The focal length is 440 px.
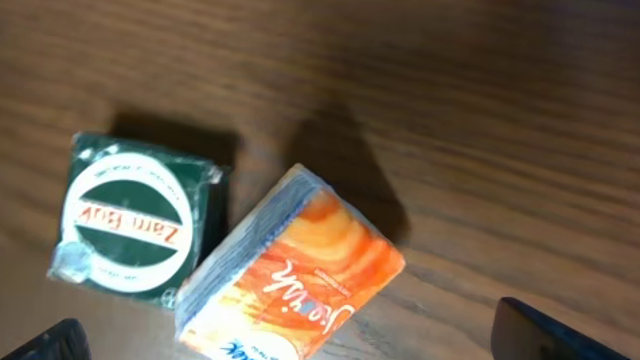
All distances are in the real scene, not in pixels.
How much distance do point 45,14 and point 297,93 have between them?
127 mm

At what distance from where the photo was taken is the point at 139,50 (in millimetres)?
192

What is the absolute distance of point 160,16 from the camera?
19.1 cm

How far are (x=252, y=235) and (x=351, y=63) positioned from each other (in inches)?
3.32

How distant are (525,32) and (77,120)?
196 millimetres

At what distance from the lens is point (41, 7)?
0.20 metres

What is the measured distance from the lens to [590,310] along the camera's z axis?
17.9 centimetres

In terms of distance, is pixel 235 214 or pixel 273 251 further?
pixel 235 214

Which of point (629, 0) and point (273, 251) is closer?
point (273, 251)

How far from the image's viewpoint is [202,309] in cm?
14.4

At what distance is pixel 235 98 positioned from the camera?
0.19 metres

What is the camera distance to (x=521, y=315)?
0.277 ft

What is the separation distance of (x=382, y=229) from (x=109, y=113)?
0.13 metres

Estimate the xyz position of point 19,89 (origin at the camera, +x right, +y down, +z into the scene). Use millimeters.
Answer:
(-144, -44, 196)

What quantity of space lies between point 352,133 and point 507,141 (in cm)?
6.1

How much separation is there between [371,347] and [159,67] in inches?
6.05

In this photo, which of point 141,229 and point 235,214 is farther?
point 235,214

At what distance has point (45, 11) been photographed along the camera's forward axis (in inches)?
7.68

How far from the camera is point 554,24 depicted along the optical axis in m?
0.18

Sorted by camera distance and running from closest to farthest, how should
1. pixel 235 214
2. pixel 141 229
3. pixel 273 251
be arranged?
pixel 273 251 → pixel 141 229 → pixel 235 214

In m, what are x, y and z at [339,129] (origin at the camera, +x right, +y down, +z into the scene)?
(0.008, -0.021, 0.186)

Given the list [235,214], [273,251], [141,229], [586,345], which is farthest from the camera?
[235,214]

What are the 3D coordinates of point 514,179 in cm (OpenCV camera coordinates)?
(7.7, 0.0, 18.1)
